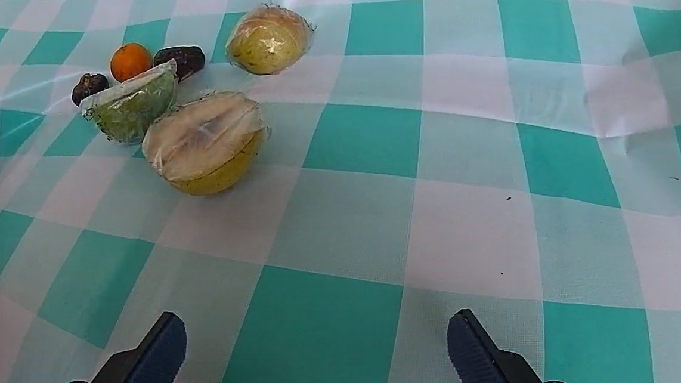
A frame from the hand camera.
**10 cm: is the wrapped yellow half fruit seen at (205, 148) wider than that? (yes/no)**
no

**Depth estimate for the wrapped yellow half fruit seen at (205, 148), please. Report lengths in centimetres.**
16 cm

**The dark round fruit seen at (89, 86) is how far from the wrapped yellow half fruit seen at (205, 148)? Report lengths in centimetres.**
20 cm

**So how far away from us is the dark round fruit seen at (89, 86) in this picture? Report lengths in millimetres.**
263 mm

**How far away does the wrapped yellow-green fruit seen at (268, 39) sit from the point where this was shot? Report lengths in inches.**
9 in

